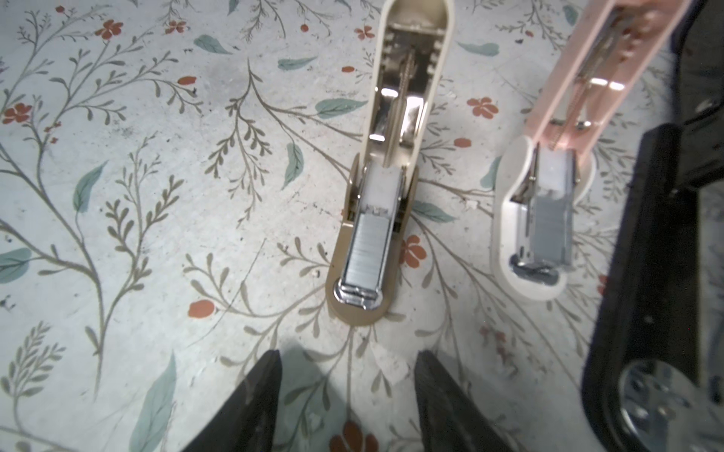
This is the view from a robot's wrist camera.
### Assuming the fingertips can cover 20 cm in a straight line, is the pink stapler at <549, 219> close enough for them to reach?
a) No
b) Yes
b

### Is the pink stapler at <549, 219> to the left or right of the beige stapler at <370, 219> in the image?
a) left
b) right
b

### Hey, if I want the gripper to line up with the beige stapler at <370, 219>, should it head down or up in the picture?
a) up
b) down
a

